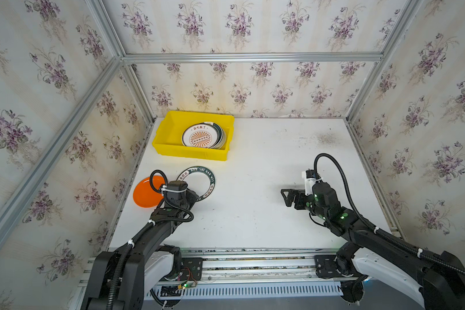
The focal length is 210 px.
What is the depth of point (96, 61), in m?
0.823
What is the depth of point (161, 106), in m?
1.215
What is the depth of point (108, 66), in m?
0.878
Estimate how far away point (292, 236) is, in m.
0.822
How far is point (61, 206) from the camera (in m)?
0.662
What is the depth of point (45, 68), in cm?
61.4
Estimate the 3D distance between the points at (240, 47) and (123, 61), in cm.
53.5
